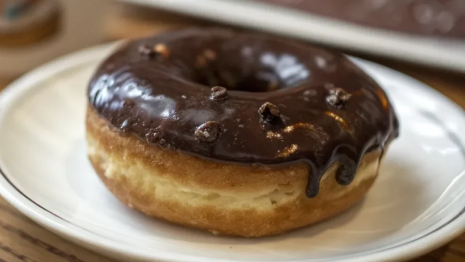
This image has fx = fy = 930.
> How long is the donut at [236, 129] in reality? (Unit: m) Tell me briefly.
Best guess, 0.089 meters.
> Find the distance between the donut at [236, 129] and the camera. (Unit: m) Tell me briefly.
Its depth is about 0.261 meters.
